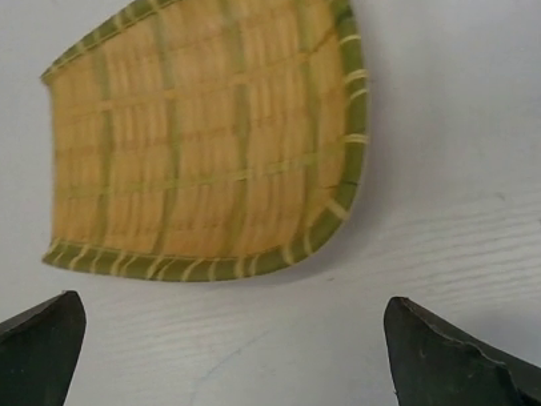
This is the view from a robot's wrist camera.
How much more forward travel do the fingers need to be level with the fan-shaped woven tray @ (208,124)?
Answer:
157 millimetres
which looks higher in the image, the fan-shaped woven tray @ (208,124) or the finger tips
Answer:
the fan-shaped woven tray @ (208,124)
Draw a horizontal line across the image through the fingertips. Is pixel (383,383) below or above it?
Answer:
below
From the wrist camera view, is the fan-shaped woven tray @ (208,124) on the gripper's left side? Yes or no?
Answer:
yes
